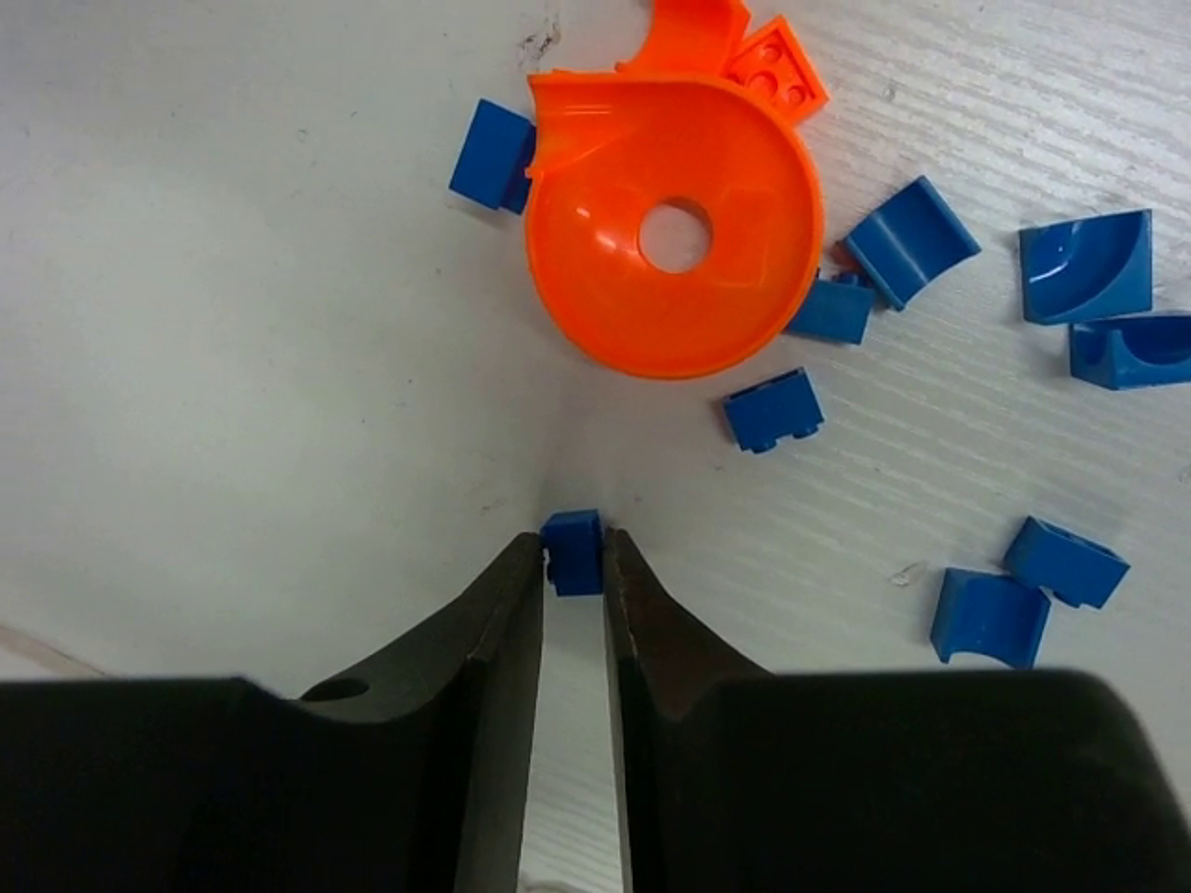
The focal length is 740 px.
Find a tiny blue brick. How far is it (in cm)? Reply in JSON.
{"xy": [1052, 559], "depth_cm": 13.0}
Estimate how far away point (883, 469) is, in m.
0.138
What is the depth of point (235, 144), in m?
0.146
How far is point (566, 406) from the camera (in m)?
0.147
